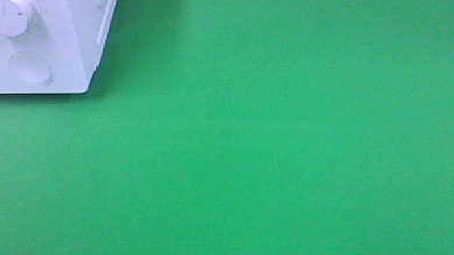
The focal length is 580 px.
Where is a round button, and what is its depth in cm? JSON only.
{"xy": [29, 66], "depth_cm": 51.8}
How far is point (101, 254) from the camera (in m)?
0.43
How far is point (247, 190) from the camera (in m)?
0.46
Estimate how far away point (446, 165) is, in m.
0.47
